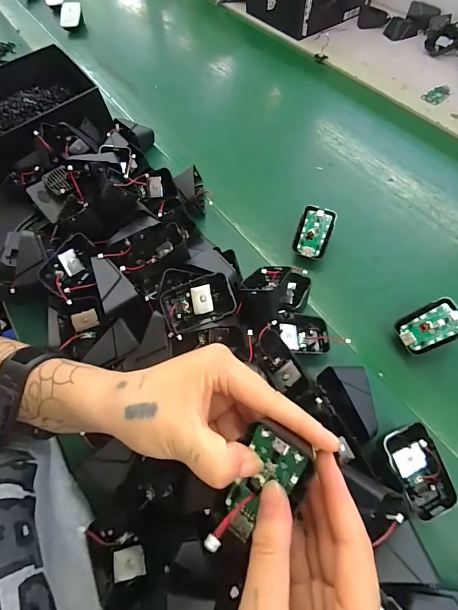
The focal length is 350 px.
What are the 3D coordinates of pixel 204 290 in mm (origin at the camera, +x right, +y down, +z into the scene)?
(-24, -21, 365)

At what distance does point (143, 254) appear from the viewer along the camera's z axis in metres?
0.41

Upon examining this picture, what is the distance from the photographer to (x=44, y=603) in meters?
0.25

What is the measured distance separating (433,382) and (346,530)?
28.7cm

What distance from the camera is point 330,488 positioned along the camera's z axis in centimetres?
21.5

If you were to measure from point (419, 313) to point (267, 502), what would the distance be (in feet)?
0.92

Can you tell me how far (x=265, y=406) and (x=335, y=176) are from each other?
42.9 centimetres

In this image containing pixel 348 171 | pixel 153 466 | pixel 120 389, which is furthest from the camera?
pixel 348 171

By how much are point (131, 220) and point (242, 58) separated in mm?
550

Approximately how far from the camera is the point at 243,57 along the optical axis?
689 millimetres

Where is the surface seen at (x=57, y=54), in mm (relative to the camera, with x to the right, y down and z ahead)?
(-296, -438, 545)

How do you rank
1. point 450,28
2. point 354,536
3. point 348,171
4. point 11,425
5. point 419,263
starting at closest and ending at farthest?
point 354,536
point 11,425
point 419,263
point 348,171
point 450,28

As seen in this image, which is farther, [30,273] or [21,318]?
[21,318]

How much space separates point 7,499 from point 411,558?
0.29 m

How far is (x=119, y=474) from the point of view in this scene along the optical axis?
35.9 cm

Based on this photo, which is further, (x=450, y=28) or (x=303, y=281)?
(x=450, y=28)

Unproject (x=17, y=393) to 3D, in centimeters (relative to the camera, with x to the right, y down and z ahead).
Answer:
(-15.5, 5.9, 28.5)

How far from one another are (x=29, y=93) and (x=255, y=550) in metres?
0.68

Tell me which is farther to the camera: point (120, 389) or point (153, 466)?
point (153, 466)

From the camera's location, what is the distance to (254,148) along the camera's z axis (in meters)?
0.68

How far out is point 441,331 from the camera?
0.39 meters

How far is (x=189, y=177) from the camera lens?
49.0cm

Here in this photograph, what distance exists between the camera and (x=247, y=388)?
23.1 cm
